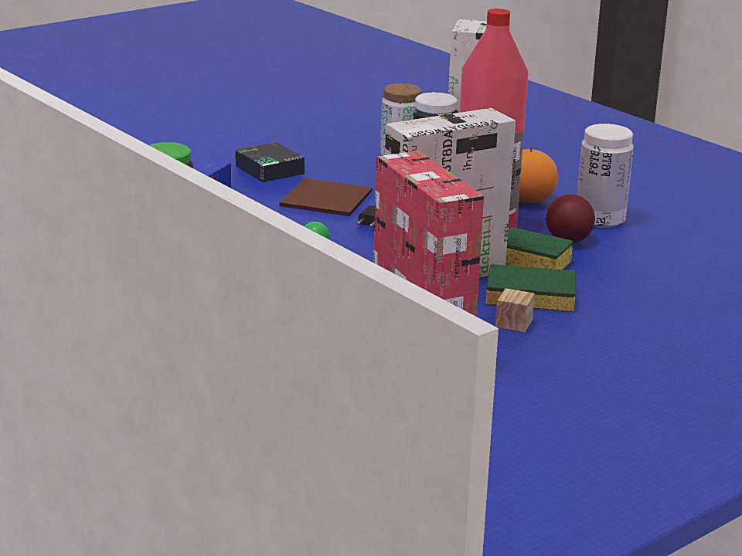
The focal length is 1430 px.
**Compute the depth of the sponge seen at 537,249 in camera coordinates.
A) 1.3 m
B) 1.9 m**
B)

**Depth estimate for the box seen at 270,161, please.
A) 2.1 m
B) 4.3 m**
A)

**In this picture, how far from the camera is the point at 464,32?
A) 4.5 m
B) 2.1 m**
B)

**So how far away from us is the jar seen at 606,172 in this picture?
A) 1.2 m
B) 2.0 m**
B)

**What's the camera's distance to the ball seen at 570,218?
A) 0.2 m
B) 0.9 m
C) 0.4 m
D) 1.9 m**
D)

